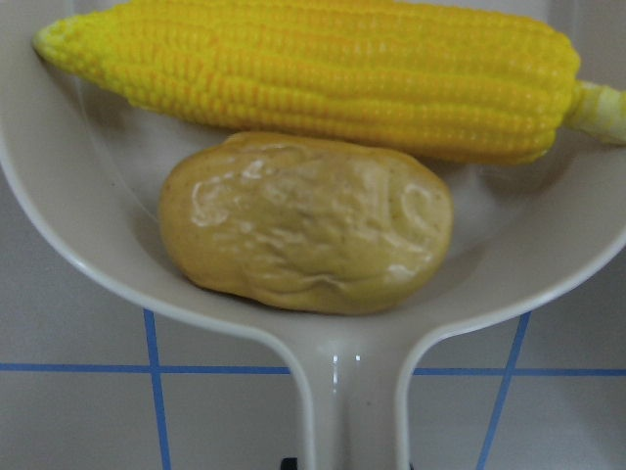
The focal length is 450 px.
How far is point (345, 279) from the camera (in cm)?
14.0
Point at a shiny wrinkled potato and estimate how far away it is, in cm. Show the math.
Location: (290, 222)
Edge pixels: (160, 205), (448, 243)
Span in the image = sqrt((448 - 160)^2 + (243 - 205)^2) = 290 px
Real span: about 9.1 cm
Depth = focal length * real span / span in the image = 450 * 9.1 / 290 = 14.1 cm
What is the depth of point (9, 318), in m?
0.455
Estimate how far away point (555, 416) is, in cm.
56.2
